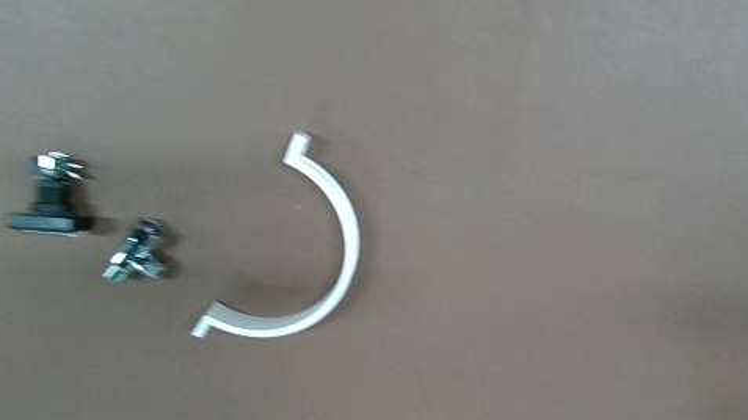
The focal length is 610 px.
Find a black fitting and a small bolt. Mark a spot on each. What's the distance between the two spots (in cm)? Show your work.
Black fitting: at (49, 198), depth ≈ 47.5 cm
Small bolt: at (135, 249), depth ≈ 49.3 cm
Difference in the image plane ≈ 7.3 cm
Depth difference = 49.3 − 47.5 = 1.8 cm
Distance = √(difference in the image plane² + depth difference²) = √(7.3² + 1.8²) = 7.5 cm
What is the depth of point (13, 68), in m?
0.470
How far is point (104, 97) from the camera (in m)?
0.478
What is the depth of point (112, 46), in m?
0.468
